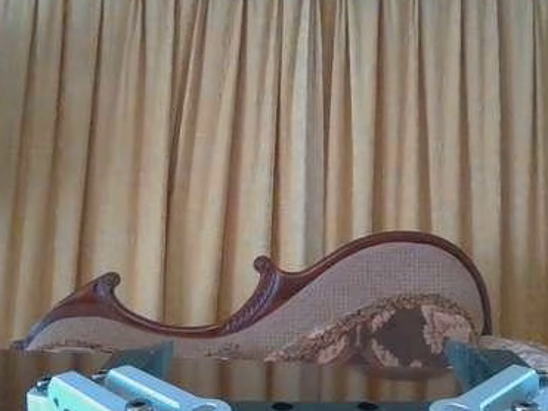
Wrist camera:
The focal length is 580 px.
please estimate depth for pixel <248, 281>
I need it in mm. 2575 millimeters.
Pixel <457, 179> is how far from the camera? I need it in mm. 2632 millimeters.
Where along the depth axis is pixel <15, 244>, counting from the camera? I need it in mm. 2656 millimeters.
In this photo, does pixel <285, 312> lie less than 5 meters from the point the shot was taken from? Yes.
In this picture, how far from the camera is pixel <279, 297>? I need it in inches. 81.7 inches.
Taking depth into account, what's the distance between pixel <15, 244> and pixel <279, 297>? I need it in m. 1.347 meters.
